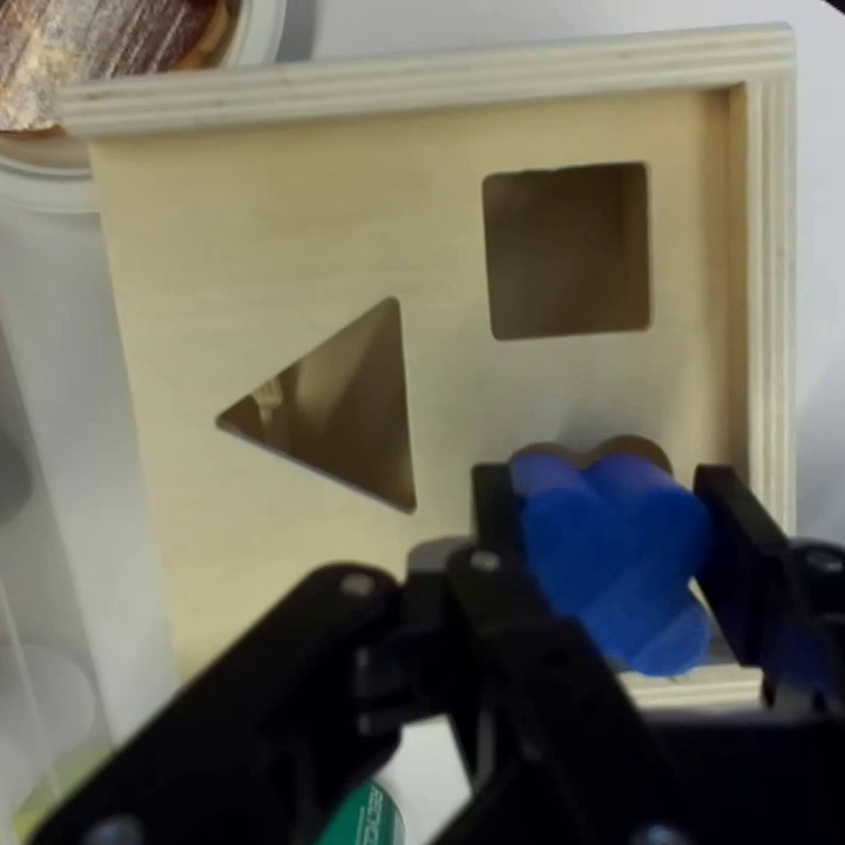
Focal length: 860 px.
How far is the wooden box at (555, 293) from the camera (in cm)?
17.7
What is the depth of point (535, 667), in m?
0.10
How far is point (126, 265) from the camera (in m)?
0.17
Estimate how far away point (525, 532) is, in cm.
15.8
